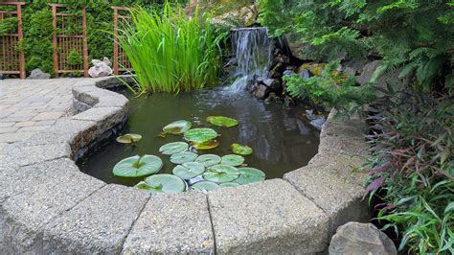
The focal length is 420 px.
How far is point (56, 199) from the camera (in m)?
1.640
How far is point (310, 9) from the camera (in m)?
1.823
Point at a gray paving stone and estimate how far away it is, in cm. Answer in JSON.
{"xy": [330, 195], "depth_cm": 166.2}
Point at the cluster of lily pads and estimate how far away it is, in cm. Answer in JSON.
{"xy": [190, 160], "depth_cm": 233.4}
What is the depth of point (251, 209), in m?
1.585
